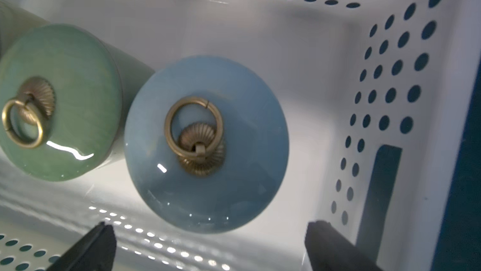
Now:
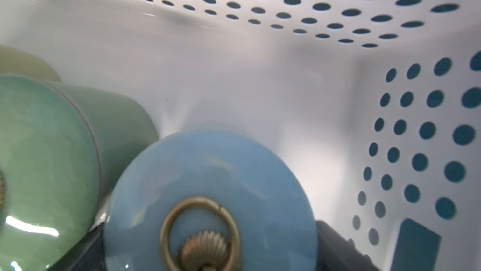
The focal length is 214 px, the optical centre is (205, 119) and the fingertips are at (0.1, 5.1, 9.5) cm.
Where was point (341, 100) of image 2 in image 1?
[331, 60]
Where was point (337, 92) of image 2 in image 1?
[328, 53]
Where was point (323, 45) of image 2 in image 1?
[315, 11]
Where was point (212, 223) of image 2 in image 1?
[203, 116]
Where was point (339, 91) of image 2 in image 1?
[330, 52]
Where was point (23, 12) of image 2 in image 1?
out of view
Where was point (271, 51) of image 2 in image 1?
[268, 19]
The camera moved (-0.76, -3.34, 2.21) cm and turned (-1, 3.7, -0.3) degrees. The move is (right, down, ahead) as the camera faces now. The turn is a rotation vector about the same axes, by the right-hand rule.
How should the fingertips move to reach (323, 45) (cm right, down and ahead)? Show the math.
In image 1: (315, 11)
Lens distortion: small, but non-square pixels can throw off triangulation
Depth ≈ 14.2 cm
Right of the camera ≈ 7.8 cm
Down from the camera ≈ -4.5 cm
From the fingertips = (right, down, depth) - fingertips = (7.8, -4.5, 14.2) - (0.1, 5.1, 9.5) = (7.7, -9.6, 4.7) cm
Is that point where the fingertips would close? no
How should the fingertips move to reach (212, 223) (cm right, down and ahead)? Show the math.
In image 1: (203, 116)
Lens distortion: small
With the camera's turn undone = (203, 116) rotated by (1, -3.7, 0.3) degrees = (189, 112)
Shift in y = 112 - 223 = -111 px
Pixels from centre = 112 - 119 = -7 px
Depth = (focal length * move down - pixels from centre * move ahead) / shift = (214 * (-3.34) - (-7) * 2.21) / (-111) = (-714.76 - (-15.47)) / (-111) = -699.29 / (-111) = 6.3 cm
Right of the camera ≈ 0.2 cm
Down from the camera ≈ 2.9 cm
From the fingertips = (right, down, depth) - fingertips = (0.2, 2.9, 6.3) - (0.1, 5.1, 9.5) = (0.1, -2.2, -3.2) cm
Is that point where the fingertips would close? no
